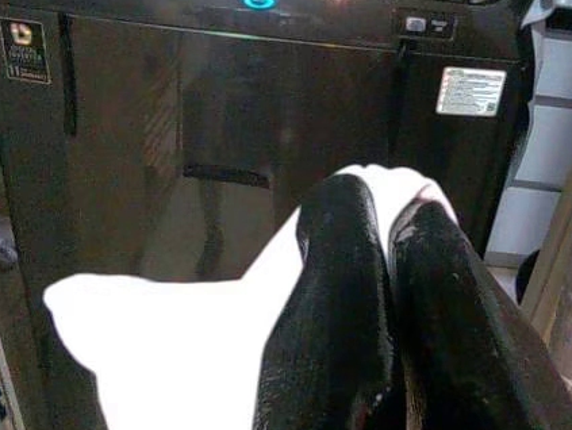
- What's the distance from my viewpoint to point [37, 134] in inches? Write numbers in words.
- Twenty-four inches
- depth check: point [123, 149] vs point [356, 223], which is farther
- Point [123, 149]
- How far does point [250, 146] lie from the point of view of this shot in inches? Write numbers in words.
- Twenty-four inches
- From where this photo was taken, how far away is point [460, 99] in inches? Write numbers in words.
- Twenty-two inches
